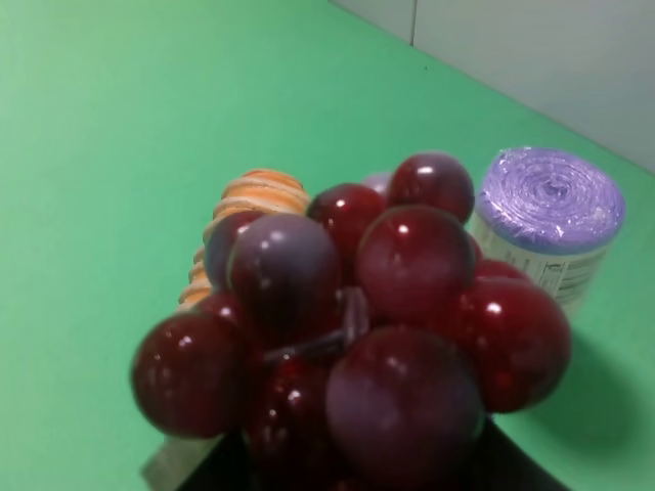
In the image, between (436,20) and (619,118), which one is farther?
(436,20)

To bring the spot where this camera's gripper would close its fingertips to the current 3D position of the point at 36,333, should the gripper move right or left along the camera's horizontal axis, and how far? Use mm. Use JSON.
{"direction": "left", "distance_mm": 172}

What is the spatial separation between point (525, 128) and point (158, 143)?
0.948ft

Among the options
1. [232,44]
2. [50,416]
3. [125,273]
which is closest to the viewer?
[50,416]

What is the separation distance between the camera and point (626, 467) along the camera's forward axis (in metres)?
0.098

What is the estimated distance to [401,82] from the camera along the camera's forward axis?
538mm

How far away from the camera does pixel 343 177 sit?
1.487 feet

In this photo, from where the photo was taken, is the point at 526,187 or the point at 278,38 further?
the point at 278,38

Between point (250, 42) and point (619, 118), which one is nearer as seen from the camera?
point (619, 118)

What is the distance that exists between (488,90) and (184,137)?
0.258 m

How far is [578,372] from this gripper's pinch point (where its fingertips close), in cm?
26.3

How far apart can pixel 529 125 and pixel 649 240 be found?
0.446 feet

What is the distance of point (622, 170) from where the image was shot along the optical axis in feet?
1.505

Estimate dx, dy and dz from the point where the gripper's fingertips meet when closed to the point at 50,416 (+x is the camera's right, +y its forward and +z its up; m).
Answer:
(-0.148, 0.208, -0.057)

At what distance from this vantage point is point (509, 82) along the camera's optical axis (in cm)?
51.2

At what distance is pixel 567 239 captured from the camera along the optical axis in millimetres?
256

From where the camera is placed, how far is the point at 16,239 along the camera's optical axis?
1.352ft

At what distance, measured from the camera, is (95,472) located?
0.325ft

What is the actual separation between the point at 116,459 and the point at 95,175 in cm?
38.4

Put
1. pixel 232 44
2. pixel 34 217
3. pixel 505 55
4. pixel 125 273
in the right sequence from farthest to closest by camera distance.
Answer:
pixel 232 44, pixel 505 55, pixel 34 217, pixel 125 273

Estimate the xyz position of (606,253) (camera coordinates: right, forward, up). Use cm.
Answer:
(12.4, 27.3, -0.2)

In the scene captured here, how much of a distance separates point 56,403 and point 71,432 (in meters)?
0.263

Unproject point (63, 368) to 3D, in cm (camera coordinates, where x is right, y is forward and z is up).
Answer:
(-14.5, 34.7, -6.6)

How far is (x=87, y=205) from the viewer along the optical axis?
0.434m

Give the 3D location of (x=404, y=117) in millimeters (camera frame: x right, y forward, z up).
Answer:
(66, 503, 108)

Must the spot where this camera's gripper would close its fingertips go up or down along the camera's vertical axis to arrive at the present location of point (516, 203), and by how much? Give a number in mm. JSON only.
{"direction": "up", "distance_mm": 51}

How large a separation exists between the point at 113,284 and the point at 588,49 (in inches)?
14.33
